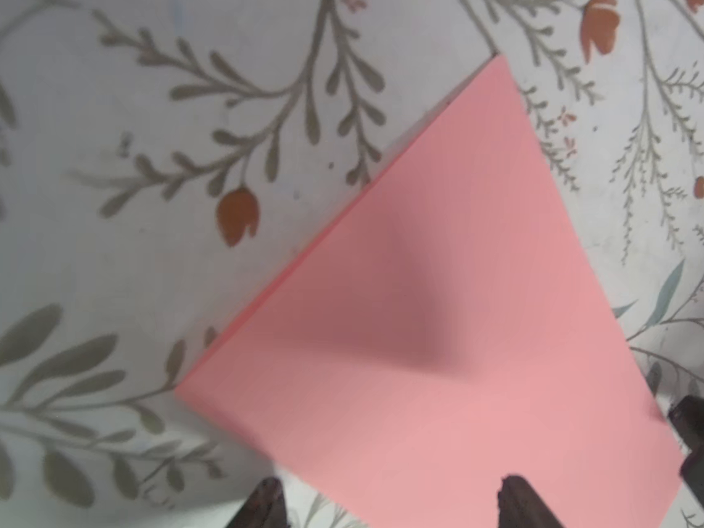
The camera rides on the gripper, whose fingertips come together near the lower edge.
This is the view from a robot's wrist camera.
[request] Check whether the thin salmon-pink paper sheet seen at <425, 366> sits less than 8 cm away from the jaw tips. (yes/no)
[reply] Yes.
